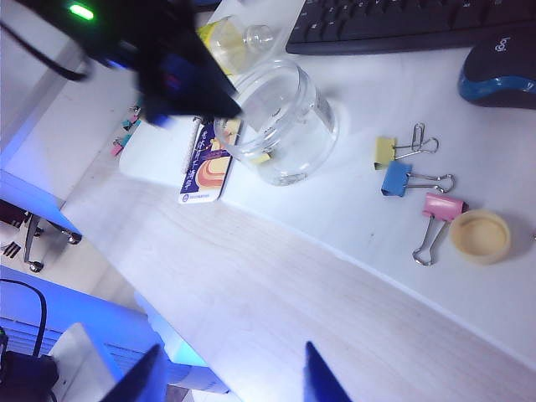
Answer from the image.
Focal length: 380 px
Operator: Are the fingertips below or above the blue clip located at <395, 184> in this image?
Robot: below
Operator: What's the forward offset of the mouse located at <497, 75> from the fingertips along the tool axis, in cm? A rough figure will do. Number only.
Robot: 20
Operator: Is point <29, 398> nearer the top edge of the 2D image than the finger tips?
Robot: no
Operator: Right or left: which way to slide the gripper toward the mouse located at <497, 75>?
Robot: right
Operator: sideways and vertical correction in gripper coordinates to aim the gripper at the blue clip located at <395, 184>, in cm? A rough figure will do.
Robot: right 10, down 6
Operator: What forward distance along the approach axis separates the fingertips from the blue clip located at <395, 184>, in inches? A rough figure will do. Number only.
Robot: 8
